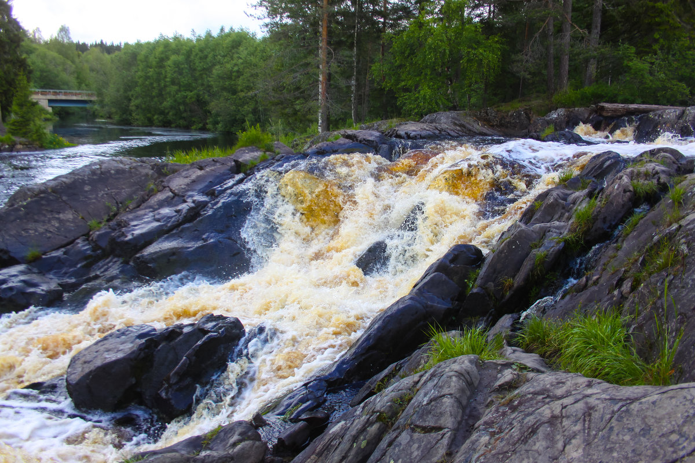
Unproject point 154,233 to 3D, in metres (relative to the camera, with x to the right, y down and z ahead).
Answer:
(-4.81, 0.05, 10.04)

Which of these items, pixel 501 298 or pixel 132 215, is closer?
pixel 501 298

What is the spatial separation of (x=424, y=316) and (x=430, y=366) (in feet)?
6.63

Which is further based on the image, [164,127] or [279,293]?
[164,127]

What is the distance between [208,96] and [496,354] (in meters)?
49.9

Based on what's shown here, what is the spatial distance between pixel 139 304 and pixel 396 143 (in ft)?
31.2

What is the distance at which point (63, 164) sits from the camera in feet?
58.0

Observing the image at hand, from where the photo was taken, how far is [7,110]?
3066cm

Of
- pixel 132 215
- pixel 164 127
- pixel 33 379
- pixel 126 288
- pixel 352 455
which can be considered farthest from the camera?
pixel 164 127

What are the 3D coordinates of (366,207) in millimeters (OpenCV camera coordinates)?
(506, -627, 10508)

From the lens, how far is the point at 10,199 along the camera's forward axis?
1020 cm

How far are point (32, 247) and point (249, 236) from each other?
16.6 ft

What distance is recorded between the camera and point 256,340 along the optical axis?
253 inches

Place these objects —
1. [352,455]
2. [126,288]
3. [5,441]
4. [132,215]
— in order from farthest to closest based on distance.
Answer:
[132,215] → [126,288] → [5,441] → [352,455]

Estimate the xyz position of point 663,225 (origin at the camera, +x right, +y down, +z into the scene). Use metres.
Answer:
(3.23, -0.06, 4.12)

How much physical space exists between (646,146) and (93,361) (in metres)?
13.3

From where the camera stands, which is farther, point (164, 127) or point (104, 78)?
point (104, 78)

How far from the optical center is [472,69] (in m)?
18.4

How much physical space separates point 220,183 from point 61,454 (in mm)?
8130

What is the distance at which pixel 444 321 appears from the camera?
5.84m

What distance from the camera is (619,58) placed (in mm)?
17953

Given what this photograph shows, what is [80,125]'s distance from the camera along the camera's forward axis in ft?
146

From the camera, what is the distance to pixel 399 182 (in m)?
11.4
